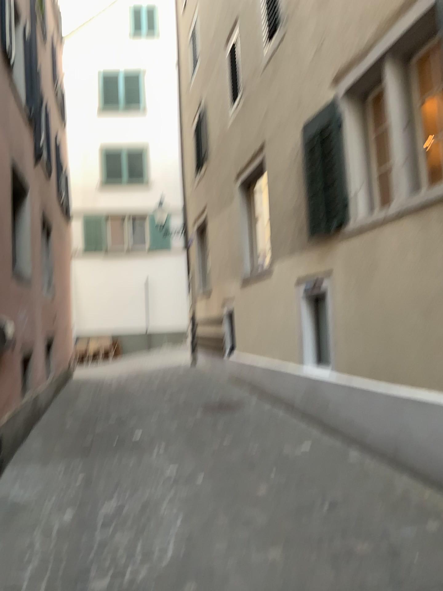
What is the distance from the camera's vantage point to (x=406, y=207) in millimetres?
4297

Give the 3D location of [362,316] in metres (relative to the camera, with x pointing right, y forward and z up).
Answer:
(1.41, 5.00, -0.23)

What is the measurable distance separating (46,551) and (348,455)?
9.26 feet

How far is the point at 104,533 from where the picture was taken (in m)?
3.38

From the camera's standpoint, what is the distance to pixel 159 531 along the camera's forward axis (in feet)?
11.1

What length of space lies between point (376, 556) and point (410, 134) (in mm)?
3491

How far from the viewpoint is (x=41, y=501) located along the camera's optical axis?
3.96 metres

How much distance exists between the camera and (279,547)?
305cm

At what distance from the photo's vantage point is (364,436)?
192 inches

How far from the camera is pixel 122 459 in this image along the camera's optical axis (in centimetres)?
495

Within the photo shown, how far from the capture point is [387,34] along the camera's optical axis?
432 cm

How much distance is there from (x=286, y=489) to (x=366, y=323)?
1.85 metres

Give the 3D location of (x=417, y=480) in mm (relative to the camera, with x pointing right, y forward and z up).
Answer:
(1591, 4035, -1518)

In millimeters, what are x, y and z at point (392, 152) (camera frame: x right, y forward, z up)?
(1573, 4586, 1309)

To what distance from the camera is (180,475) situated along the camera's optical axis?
442 cm
